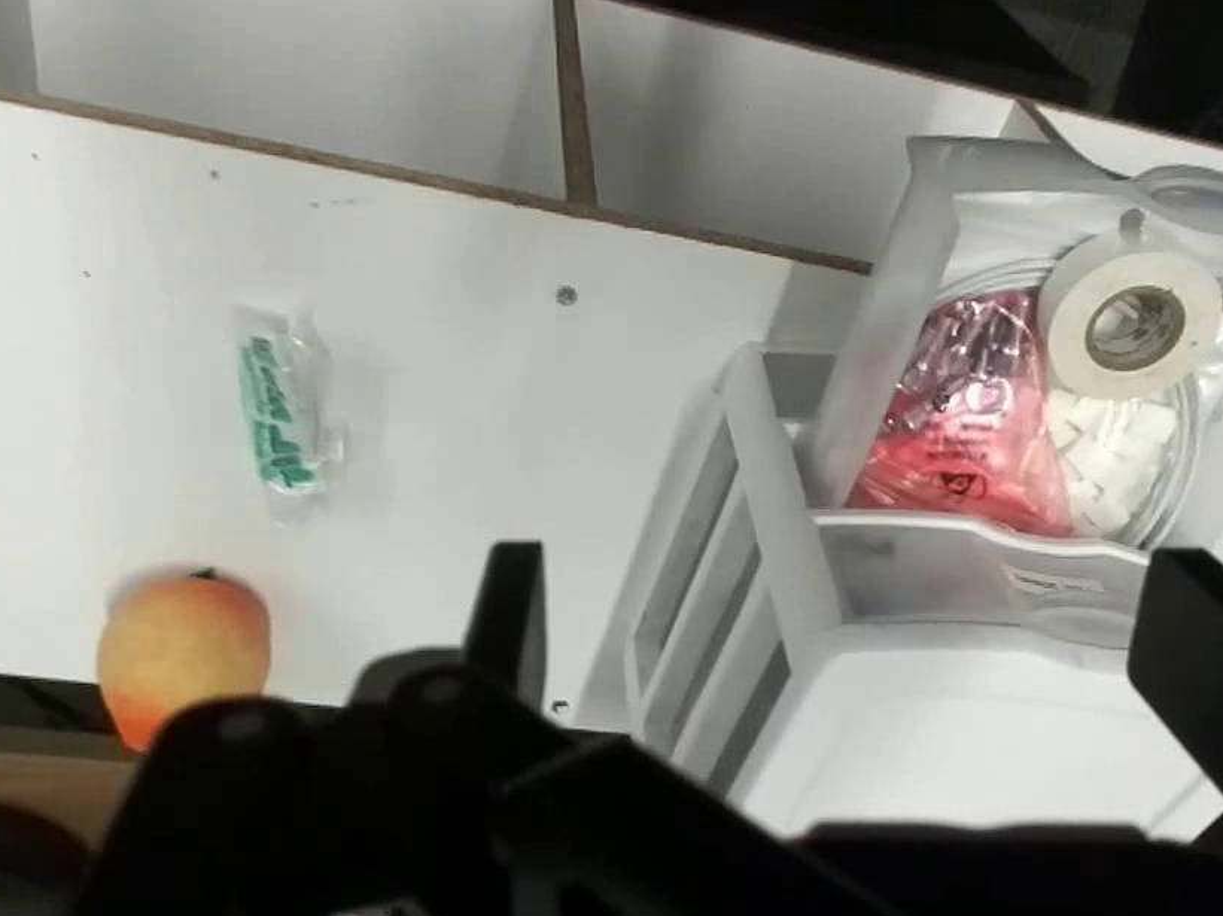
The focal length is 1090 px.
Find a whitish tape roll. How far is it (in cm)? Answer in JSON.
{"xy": [1134, 297], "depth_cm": 36.3}
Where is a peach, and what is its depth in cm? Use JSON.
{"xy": [186, 629], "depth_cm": 48.1}
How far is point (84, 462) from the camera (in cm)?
46.4
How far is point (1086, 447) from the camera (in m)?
0.395
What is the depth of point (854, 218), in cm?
73.8
